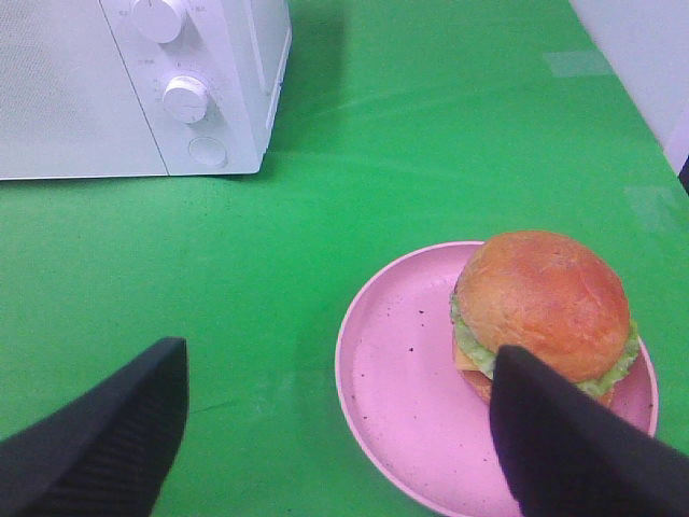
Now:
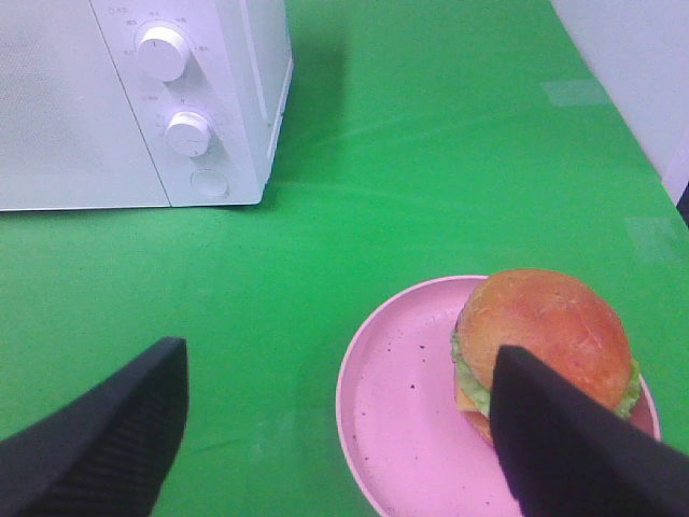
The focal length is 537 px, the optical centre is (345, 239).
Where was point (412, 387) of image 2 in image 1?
[411, 350]
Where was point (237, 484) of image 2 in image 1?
[238, 443]
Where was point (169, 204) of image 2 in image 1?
[167, 172]
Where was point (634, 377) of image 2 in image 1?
[633, 336]
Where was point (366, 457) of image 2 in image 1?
[365, 416]
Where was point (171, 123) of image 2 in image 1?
[168, 87]
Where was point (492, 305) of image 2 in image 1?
[491, 264]
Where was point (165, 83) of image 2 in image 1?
[161, 45]
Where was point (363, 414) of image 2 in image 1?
[362, 375]
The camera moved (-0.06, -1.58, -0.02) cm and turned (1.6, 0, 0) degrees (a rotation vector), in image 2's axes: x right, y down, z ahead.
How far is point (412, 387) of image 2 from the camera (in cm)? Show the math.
Match in image 1: (411, 350)
Lens distortion: small
Without the rotation = (411, 350) rotated by (-1.6, 0, 0) degrees = (411, 366)
Parallax in y = 366 - 387 = -21 px
Pixels from centre = 366 - 239 = 127 px
Depth = (focal length * move down - pixels from centre * move ahead) / parallax = (537 * (-1.58) - 127 * (-0.02)) / (-21) = (-848.46 - (-2.54)) / (-21) = -845.92 / (-21) = 40.3 cm
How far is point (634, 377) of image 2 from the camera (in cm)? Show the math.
Match in image 1: (633, 336)
Lens distortion: small
Without the rotation = (633, 336) rotated by (-1.6, 0, 0) degrees = (635, 352)
Parallax in y = 352 - 377 = -25 px
Pixels from centre = 352 - 239 = 113 px
Depth = (focal length * move down - pixels from centre * move ahead) / parallax = (537 * (-1.58) - 113 * (-0.02)) / (-25) = (-848.46 - (-2.26)) / (-25) = -846.2 / (-25) = 33.8 cm
